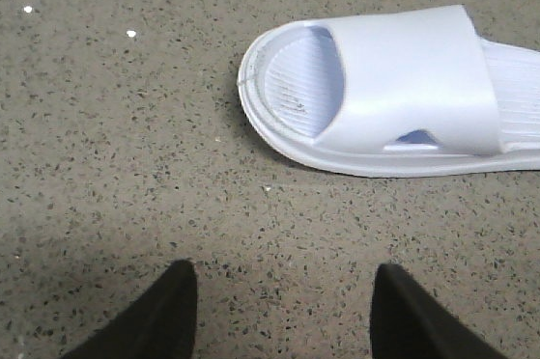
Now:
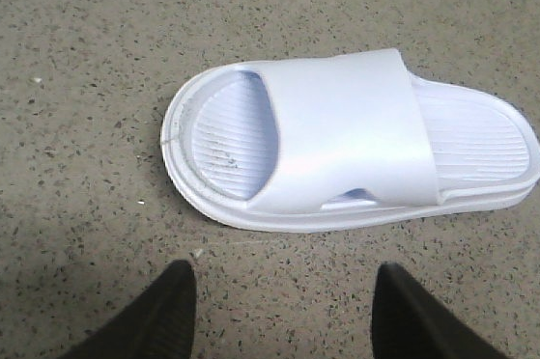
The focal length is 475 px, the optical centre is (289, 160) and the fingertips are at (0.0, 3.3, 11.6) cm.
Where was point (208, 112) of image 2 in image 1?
[279, 61]
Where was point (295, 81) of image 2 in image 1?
[362, 33]
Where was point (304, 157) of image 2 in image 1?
[369, 98]
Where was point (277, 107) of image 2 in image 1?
[344, 53]
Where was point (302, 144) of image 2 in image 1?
[367, 86]
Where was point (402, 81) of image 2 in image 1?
[467, 34]
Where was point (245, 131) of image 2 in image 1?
[312, 82]
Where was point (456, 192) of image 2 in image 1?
[520, 144]
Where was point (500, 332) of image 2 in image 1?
out of view
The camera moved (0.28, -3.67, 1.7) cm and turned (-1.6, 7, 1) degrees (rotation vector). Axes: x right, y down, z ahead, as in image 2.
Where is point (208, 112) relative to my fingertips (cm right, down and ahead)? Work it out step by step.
Match in image 1: (279, 61)
Lens distortion: small
Corrected for the turn = (279, 61) rotated by (1.6, -7, -1) degrees = (218, 47)
Parallax in y = 47 − 112 = -65 px
Pixels from centre = 47 − 160 = -113 px
Depth = (focal length × move down − pixels from centre × move ahead) / parallax = (475 × (-3.67) − (-113) × 1.7) / (-65) = (-1743.25 − (-192.1)) / (-65) = -1551.15 / (-65) = 23.9 cm
Right of the camera = (x − centre x) × depth / focal length = (208 − 289) × 23.9 / 475 = -4.1 cm
Down from the camera = (y − centre y) × depth / focal length = (112 − 160) × 23.9 / 475 = -2.4 cm
From the fingertips = (right, down, depth) − fingertips = (-4.1, -2.4, 23.9) − (0.0, 3.3, 11.6) = (-4.1, -5.7, 12.3) cm
Between the fingers? no
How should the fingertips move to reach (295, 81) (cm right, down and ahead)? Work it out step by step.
Match in image 1: (362, 33)
Lens distortion: small
Corrected for the turn = (362, 33) rotated by (1.6, -7, -1) degrees = (301, 19)
Parallax in y = 19 − 81 = -62 px
Pixels from centre = 19 − 160 = -141 px
Depth = (focal length × move down − pixels from centre × move ahead) / parallax = (475 × (-3.67) − (-141) × 1.7) / (-62) = (-1743.25 − (-239.7)) / (-62) = -1503.55 / (-62) = 24.3 cm
Right of the camera = (x − centre x) × depth / focal length = (295 − 289) × 24.3 / 475 = 0.3 cm
Down from the camera = (y − centre y) × depth / focal length = (81 − 160) × 24.3 / 475 = -4.0 cm
From the fingertips = (right, down, depth) − fingertips = (0.3, -4.0, 24.3) − (0.0, 3.3, 11.6) = (0.3, -7.3, 12.7) cm
Between the fingers? no
